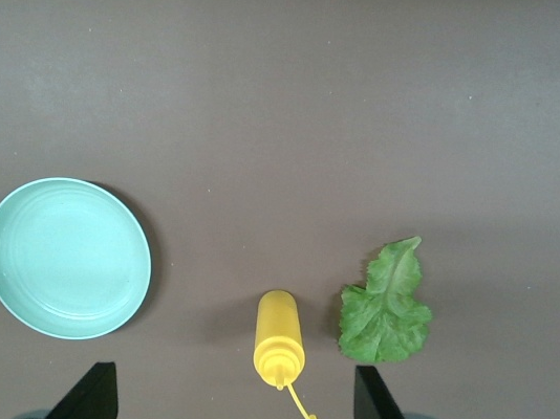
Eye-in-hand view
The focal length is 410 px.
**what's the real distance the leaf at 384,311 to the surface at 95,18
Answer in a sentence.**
The actual distance between the leaf at 384,311 and the surface at 95,18 is close to 47.6 centimetres.

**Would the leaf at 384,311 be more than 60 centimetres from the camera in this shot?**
No

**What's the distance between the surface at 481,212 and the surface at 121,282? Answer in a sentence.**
Taking depth into account, the surface at 481,212 and the surface at 121,282 are 44.4 centimetres apart.

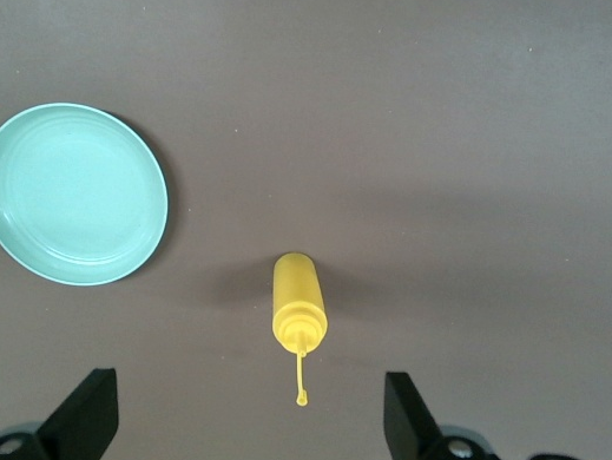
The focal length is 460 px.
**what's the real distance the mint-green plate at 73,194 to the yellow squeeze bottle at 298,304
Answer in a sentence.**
The actual distance between the mint-green plate at 73,194 and the yellow squeeze bottle at 298,304 is close to 28.5 centimetres.

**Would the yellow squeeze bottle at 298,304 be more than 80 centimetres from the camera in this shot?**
No

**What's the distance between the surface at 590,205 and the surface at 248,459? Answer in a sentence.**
Taking depth into account, the surface at 590,205 and the surface at 248,459 are 52.5 centimetres apart.

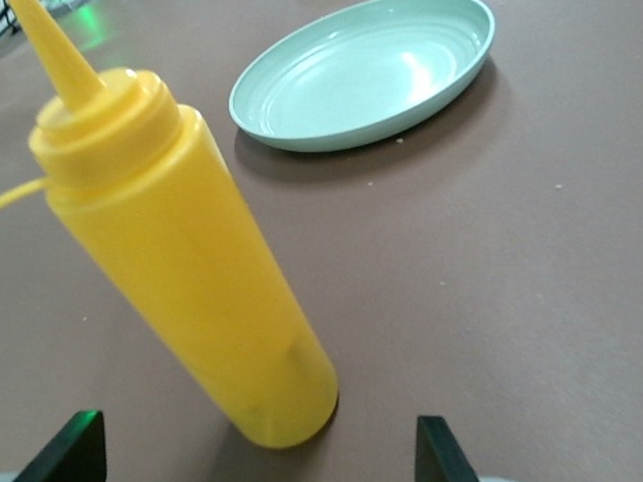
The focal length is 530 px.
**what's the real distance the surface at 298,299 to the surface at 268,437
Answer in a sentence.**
The actual distance between the surface at 298,299 and the surface at 268,437 is close to 8.0 centimetres.

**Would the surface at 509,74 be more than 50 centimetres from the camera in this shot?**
No

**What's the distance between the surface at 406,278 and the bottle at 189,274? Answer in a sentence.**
Taking depth into account, the surface at 406,278 and the bottle at 189,274 are 13.7 centimetres apart.

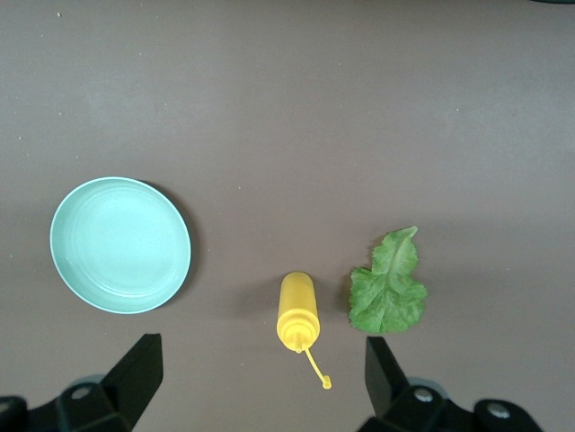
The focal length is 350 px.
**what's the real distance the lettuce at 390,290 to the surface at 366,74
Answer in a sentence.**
The actual distance between the lettuce at 390,290 and the surface at 366,74 is close to 30.2 centimetres.

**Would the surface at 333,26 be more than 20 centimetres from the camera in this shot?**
Yes

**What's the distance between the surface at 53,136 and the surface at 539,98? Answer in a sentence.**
Taking depth into account, the surface at 53,136 and the surface at 539,98 are 67.0 centimetres apart.

